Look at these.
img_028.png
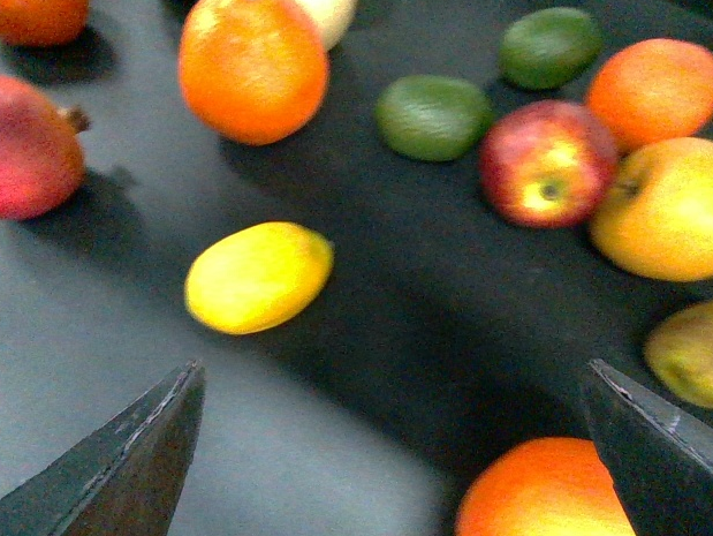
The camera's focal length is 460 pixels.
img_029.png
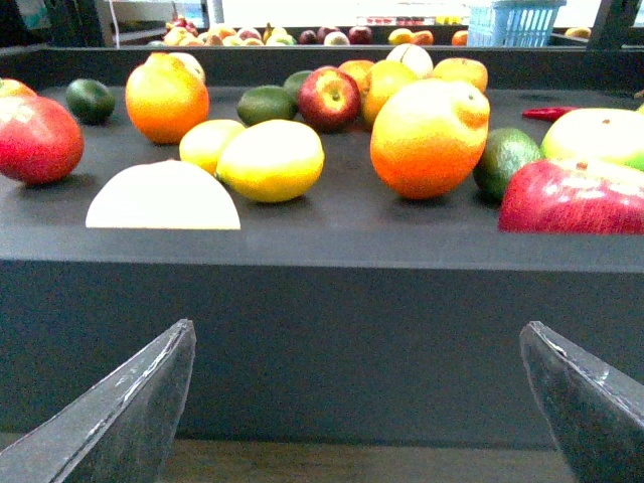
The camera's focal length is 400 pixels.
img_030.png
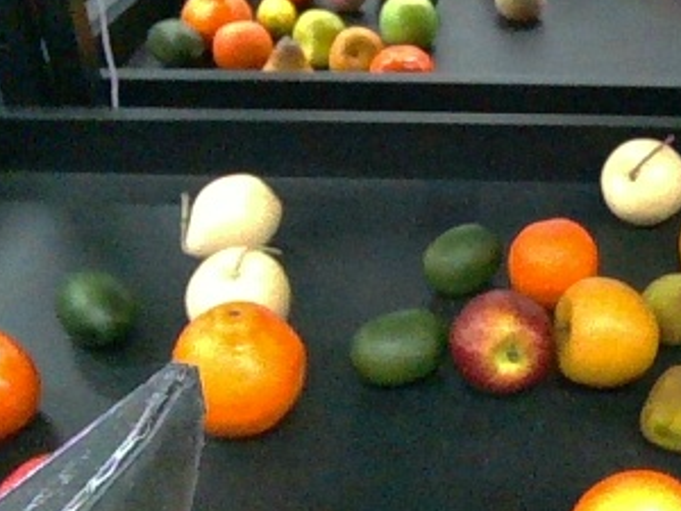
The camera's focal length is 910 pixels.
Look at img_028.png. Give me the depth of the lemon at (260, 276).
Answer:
About 23.4 cm.
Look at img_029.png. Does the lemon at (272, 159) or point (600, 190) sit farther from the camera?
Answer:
The lemon at (272, 159).
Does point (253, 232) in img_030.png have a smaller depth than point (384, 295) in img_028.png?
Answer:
No.
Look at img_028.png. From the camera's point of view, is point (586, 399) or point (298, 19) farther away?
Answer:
Point (298, 19).
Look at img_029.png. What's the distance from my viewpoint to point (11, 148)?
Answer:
About 33.3 cm.
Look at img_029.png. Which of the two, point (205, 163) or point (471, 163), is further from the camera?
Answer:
Point (205, 163).
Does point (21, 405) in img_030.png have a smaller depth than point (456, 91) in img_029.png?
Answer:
No.
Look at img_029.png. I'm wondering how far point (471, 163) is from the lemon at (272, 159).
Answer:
About 15.0 cm.
